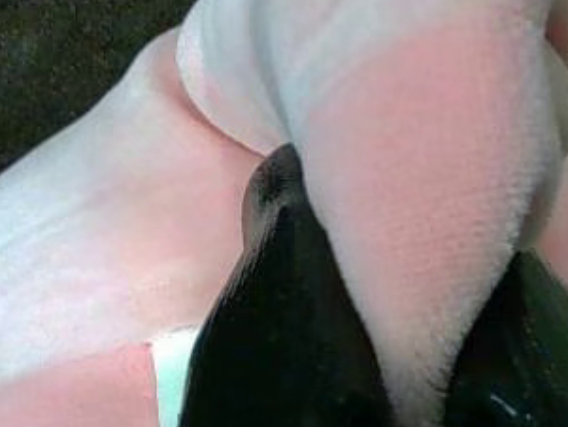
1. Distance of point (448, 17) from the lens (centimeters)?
6.3 centimeters
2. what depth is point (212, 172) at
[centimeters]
12.6 centimeters
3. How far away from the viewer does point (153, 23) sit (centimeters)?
18.0 centimeters
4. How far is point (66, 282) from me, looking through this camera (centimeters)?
12.5 centimeters
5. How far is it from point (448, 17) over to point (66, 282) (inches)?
3.3 inches
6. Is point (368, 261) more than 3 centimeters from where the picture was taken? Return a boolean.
true
